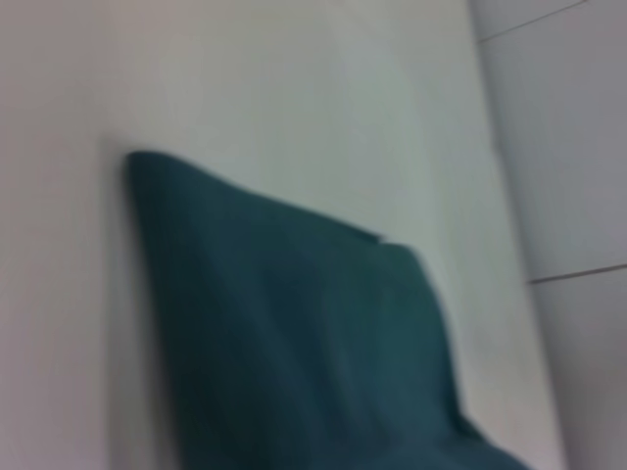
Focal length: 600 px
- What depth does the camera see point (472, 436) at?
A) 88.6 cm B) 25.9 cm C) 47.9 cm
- C
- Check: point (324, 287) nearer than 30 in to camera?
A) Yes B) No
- A
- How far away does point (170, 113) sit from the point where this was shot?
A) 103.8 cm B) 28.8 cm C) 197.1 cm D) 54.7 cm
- B
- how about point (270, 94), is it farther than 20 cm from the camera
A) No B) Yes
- B
